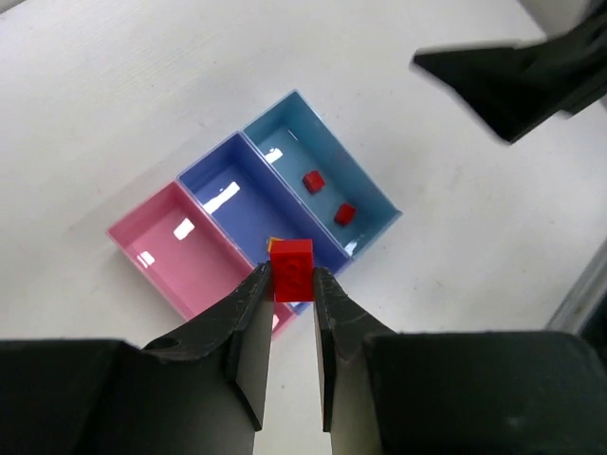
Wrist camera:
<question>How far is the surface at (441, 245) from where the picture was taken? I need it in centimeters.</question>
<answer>47.2 cm</answer>
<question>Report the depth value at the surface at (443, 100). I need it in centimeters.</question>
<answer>50.0 cm</answer>
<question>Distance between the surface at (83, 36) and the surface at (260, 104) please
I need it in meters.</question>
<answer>0.196 m</answer>
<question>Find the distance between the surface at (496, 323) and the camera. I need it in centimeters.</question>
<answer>48.0 cm</answer>
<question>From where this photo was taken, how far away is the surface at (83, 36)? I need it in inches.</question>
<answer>15.3 in</answer>
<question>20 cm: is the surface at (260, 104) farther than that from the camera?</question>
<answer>yes</answer>
